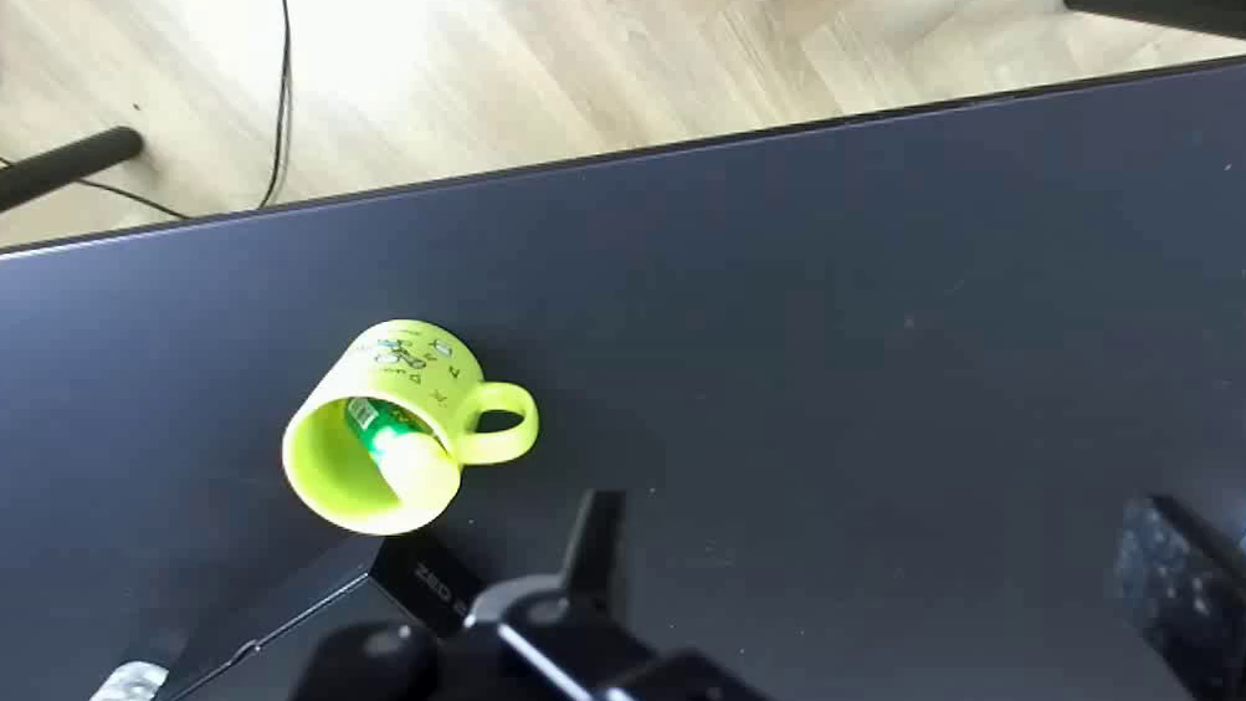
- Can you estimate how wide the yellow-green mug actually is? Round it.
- 3 inches
